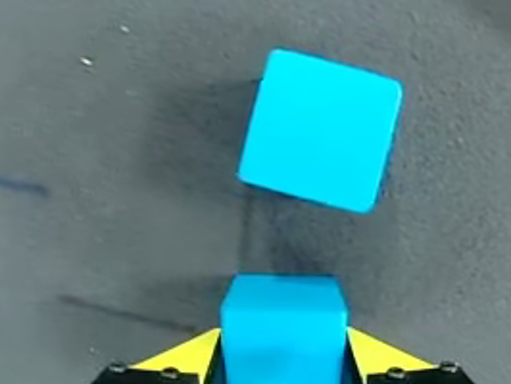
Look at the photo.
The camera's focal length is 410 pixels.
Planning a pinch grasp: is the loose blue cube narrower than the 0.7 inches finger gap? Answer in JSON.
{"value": false}
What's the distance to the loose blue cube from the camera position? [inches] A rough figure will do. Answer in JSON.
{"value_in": 3}
